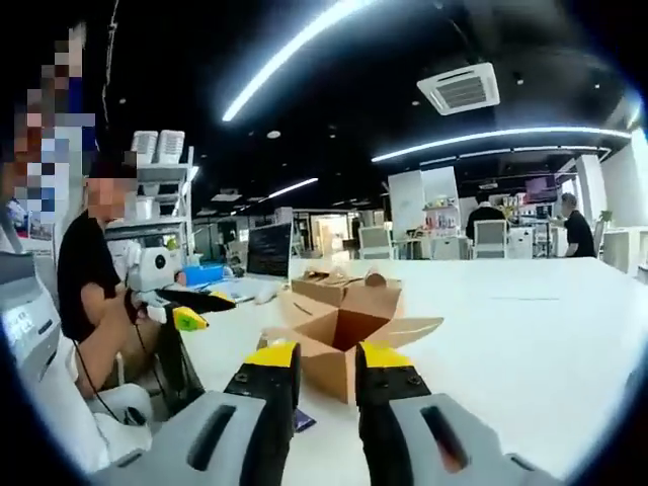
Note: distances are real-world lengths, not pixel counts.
1. What's the as-the-crow-flies distance from the point at 195,152 to the point at 344,204? Roughly is fine. Reply in plain English.
~4.0m
2. distance from camera to the point at 407,180? Roughly is fine. Reply in plain English.
Estimated at 5.1m.
3. Where along the depth axis is the point at 195,152, counting from the camera? Roughly is fine. Reply in plain English.
Around 3.1m.
4. depth of the point at 435,240
Roughly is fine. Reply in plain English.
About 3.1m from the camera.
5. which is deeper the point at 340,123 or the point at 344,204
Reply in plain English.
That's the point at 344,204.
6. What distance separates the point at 255,291 from the camera? Roughly is fine. Reply in plain English.
The depth is 0.8m.
7. How far does the point at 421,135 lie from the point of view of this shot? Roughly is fine. Reply in plain English.
Maybe 3.3m.
